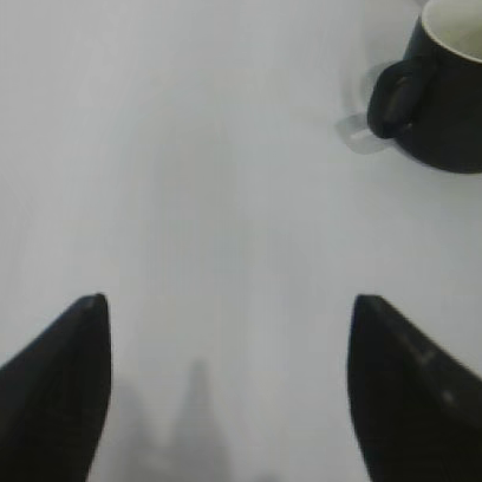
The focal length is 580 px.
How far do I need to slide sideways to line up with the black cup? (in centimetres)
13.9cm to the right

Robot self-check: advance 50cm in gripper direction; still short of the black cup? Write 1 for yes and 0 for no.
0

